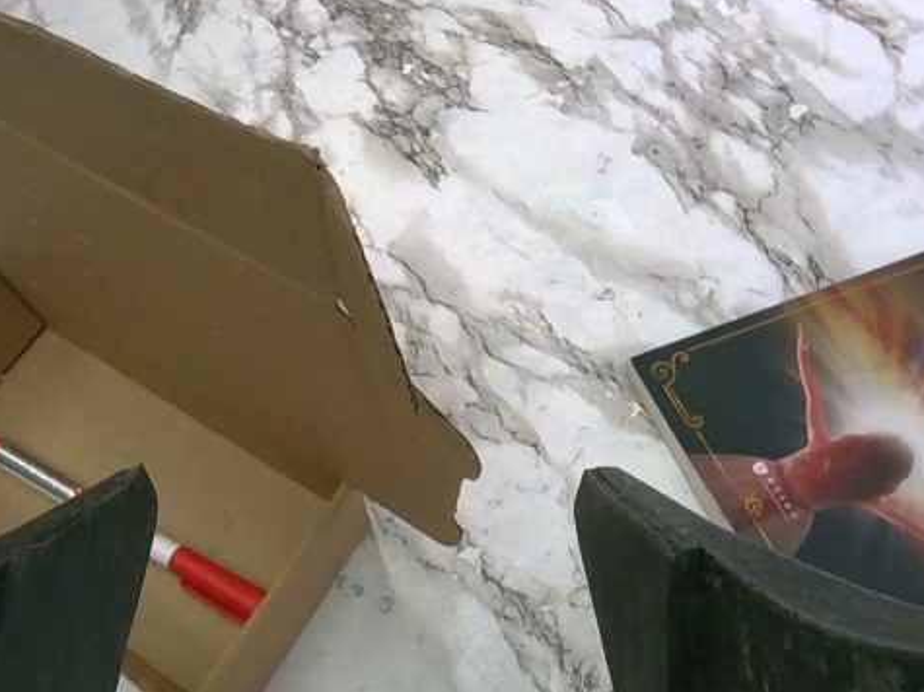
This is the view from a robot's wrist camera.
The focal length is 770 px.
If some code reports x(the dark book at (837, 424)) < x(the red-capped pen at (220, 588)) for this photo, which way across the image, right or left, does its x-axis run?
left
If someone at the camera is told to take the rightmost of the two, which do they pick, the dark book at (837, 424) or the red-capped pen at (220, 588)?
the dark book
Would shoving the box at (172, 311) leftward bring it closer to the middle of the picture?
no
